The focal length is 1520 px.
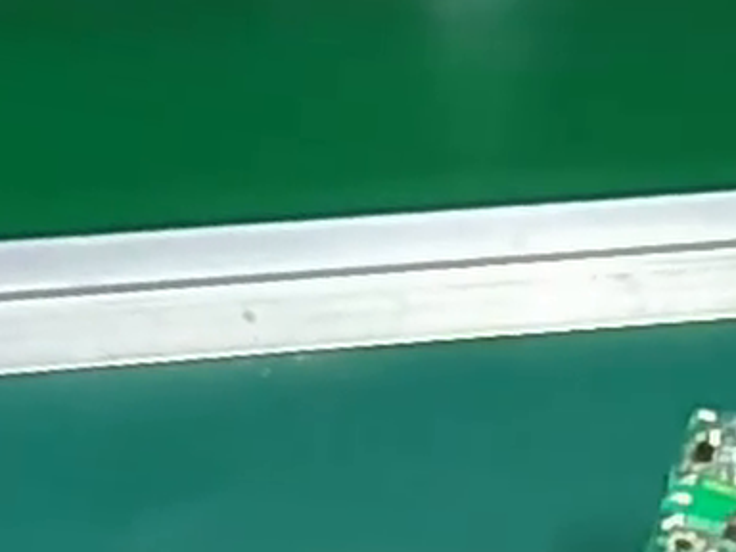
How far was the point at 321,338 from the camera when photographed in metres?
0.403

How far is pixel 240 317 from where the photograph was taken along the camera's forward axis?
1.335 feet

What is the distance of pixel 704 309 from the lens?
0.410 m

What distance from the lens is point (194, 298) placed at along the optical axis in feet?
1.357

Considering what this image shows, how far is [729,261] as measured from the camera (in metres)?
0.417

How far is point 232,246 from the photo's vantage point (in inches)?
16.73

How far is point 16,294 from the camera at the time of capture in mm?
425

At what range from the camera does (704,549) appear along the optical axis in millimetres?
260
